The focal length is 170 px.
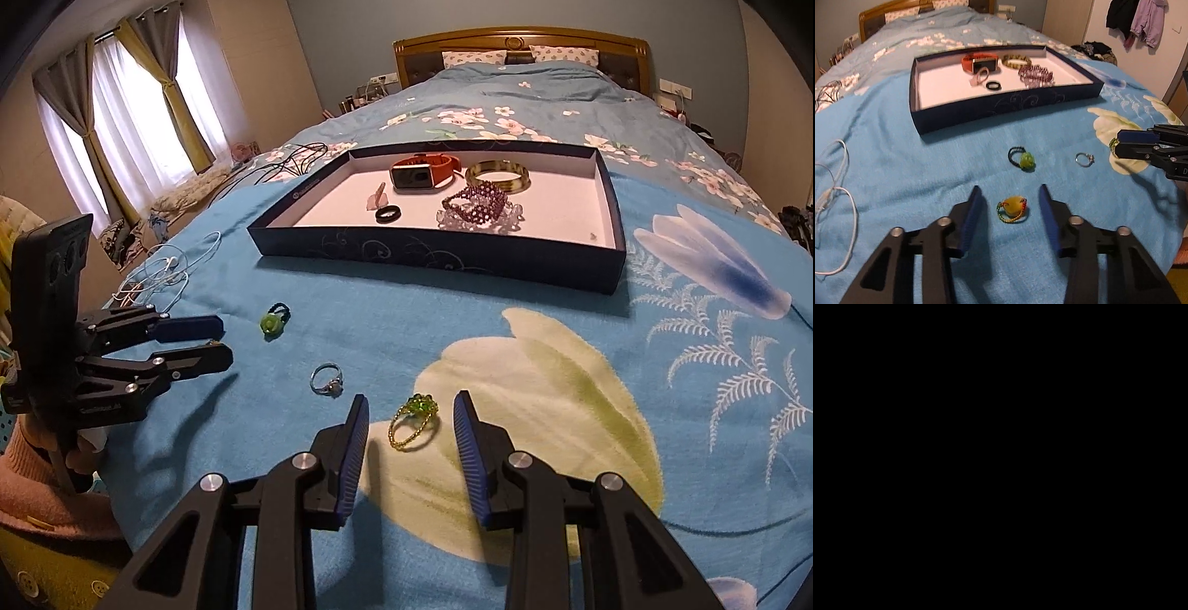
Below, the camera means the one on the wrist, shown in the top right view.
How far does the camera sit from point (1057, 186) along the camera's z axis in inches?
5.57

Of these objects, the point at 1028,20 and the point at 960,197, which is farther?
the point at 1028,20

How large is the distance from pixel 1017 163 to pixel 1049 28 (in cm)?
270.7

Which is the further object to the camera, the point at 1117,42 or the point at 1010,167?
the point at 1117,42

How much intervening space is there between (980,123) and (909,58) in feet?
1.50

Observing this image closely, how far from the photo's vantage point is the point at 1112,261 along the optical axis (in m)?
0.05

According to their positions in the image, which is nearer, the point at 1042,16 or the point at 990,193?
the point at 990,193

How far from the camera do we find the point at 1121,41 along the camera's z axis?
1.06m

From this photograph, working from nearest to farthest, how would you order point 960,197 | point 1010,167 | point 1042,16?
point 960,197
point 1010,167
point 1042,16

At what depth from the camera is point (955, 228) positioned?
7.7 centimetres

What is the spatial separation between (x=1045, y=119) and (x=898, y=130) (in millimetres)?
180

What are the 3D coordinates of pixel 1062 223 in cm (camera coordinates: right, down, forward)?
(3.0, 3.5, 7.3)

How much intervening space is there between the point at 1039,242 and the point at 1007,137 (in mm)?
107

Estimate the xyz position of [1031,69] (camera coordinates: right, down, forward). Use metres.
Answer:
(0.051, -0.143, 0.262)

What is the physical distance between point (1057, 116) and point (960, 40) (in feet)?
2.50

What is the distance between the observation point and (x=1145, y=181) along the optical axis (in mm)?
145

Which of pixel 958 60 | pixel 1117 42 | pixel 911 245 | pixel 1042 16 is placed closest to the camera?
pixel 911 245

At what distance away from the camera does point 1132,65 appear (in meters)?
1.09

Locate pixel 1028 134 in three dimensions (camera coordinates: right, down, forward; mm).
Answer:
(29, -19, 180)

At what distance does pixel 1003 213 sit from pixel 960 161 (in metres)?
0.06

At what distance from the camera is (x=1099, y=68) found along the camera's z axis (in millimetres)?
377

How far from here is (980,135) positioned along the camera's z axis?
0.17 meters

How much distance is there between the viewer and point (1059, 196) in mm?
135
